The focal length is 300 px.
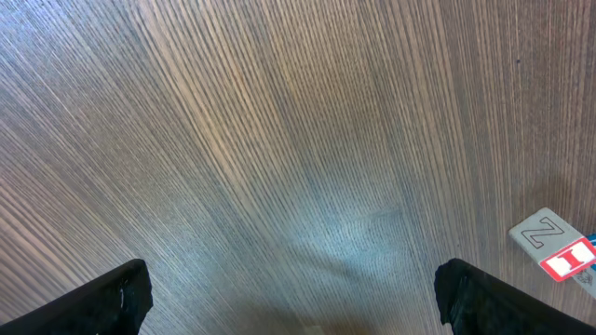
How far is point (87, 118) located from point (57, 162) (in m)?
0.036

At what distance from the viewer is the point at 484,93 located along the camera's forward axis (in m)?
0.164

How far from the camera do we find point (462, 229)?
213 millimetres

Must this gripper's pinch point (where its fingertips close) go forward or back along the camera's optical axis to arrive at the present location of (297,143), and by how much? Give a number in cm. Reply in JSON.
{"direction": "forward", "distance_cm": 7.8}

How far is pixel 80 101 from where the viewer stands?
15.6 centimetres

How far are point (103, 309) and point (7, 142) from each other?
15.2cm

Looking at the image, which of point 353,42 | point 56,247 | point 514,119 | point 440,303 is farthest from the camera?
point 56,247

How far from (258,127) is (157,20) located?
0.069 m

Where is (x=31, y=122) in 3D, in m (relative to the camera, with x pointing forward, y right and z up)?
(0.160, -0.143, 0.024)

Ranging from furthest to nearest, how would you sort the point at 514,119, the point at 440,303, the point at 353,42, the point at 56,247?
the point at 56,247, the point at 514,119, the point at 353,42, the point at 440,303

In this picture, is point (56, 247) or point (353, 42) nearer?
point (353, 42)

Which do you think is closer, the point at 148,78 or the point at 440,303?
the point at 440,303

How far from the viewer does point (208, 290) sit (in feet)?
0.757

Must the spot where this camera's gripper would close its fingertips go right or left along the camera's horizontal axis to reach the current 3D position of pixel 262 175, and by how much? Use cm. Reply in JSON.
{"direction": "left", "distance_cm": 2.2}

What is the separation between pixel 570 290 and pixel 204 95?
0.327m

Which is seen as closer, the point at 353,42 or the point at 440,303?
the point at 440,303

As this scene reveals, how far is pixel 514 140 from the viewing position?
179 mm

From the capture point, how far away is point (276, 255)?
8.51 inches

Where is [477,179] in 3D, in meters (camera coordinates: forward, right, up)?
(0.192, 0.113, -0.007)

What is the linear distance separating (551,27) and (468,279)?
0.145 m

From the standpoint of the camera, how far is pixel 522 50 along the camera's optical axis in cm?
15.4

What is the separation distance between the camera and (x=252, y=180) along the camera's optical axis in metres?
0.184

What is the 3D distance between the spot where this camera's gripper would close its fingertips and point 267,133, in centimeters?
9.3

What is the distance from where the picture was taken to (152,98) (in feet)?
0.513

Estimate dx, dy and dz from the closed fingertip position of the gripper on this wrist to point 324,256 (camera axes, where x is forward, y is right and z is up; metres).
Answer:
(0.123, 0.019, -0.030)

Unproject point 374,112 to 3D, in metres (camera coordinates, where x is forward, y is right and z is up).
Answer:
(0.167, 0.041, 0.031)

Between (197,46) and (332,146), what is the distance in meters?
0.088
